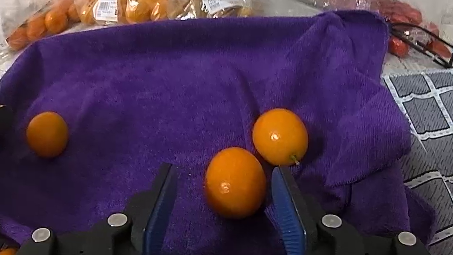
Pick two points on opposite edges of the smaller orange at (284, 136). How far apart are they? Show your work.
Real size: about 3.1 cm
Edge pixels: (252, 136), (307, 136)
Size in the image = 307 - 252 = 55 px
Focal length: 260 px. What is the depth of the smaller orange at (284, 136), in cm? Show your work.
Depth = focal length * real size / size in the image = 260 * 3.1 / 55 = 14.7 cm
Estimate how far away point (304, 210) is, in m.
0.080
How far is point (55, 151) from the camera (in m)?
0.159
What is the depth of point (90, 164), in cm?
16.1
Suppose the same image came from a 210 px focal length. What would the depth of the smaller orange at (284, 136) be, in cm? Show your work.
Depth = focal length * real size / size in the image = 210 * 3.1 / 55 = 11.8 cm
